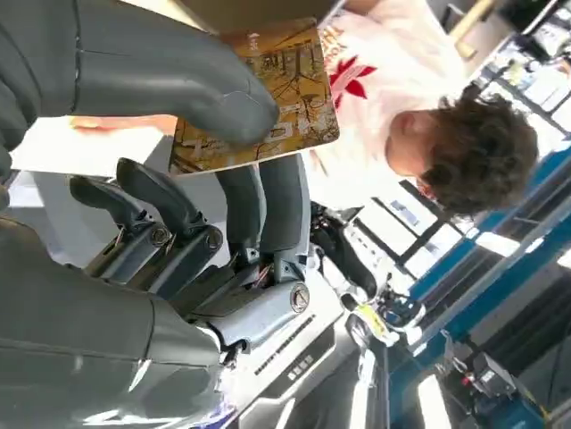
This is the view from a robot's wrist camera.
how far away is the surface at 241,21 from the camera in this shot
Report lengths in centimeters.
30.6 cm
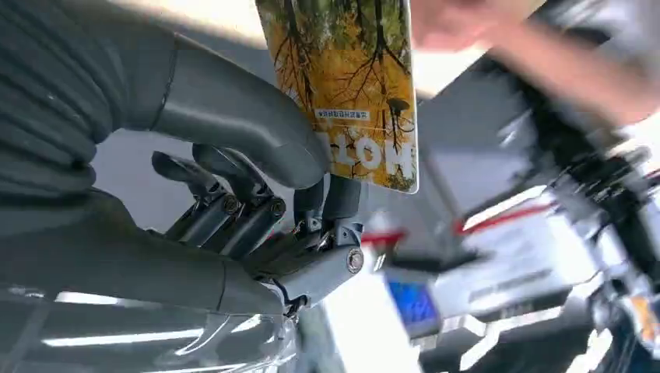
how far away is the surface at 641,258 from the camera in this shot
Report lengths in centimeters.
141.0 cm
